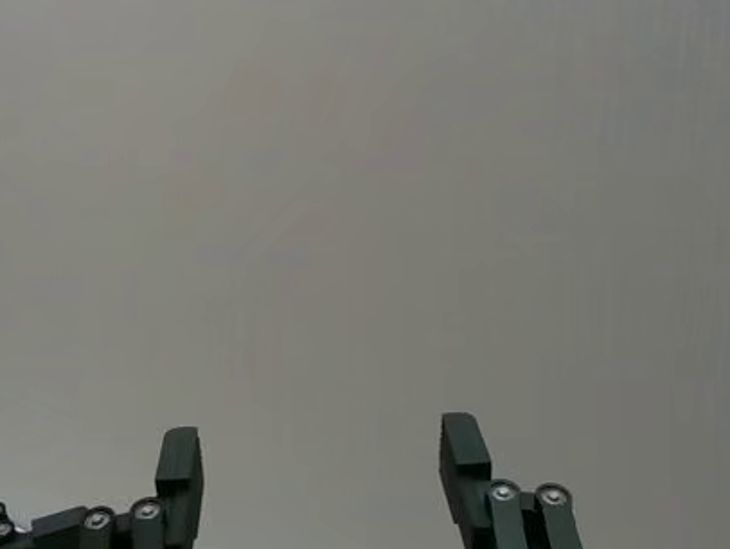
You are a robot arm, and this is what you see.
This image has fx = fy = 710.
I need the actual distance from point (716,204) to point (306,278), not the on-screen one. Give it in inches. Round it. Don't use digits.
seven inches
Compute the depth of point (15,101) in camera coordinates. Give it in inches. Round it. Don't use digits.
nineteen inches
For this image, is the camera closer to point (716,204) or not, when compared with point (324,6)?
yes
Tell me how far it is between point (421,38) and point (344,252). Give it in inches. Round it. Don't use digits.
four inches
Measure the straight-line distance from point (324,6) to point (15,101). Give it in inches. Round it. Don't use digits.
eleven inches
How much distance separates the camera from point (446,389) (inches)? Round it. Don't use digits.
thirteen inches
